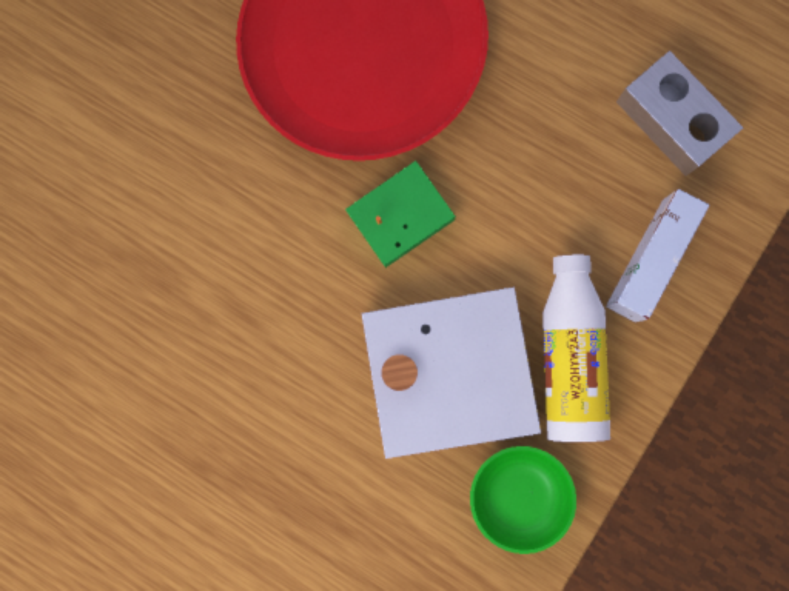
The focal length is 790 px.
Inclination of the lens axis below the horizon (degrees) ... 84
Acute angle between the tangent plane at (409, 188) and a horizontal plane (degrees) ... 0
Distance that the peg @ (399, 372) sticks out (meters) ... 0.007
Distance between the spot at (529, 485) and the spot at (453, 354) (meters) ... 0.128
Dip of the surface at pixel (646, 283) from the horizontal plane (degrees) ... 0
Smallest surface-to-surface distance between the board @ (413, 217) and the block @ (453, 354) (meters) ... 0.038
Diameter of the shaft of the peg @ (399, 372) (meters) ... 0.029
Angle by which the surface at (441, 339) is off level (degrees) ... 0
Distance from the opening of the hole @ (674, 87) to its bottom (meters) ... 0.024
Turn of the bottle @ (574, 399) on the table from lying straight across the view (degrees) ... 89
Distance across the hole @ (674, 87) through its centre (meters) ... 0.024
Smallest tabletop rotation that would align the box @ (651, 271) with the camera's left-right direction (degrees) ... 61
